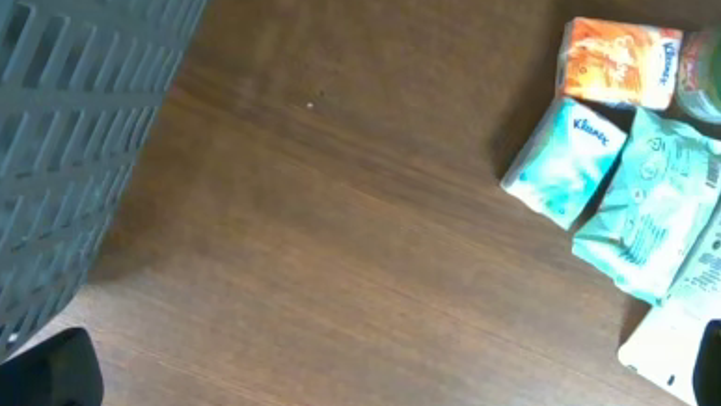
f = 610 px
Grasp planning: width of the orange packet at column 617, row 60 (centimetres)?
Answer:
7.6 cm.
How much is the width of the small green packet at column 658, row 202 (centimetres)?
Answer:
6.3 cm.
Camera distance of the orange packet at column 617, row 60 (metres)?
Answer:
0.397 m.
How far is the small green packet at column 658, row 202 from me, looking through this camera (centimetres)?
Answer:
38.4 cm.
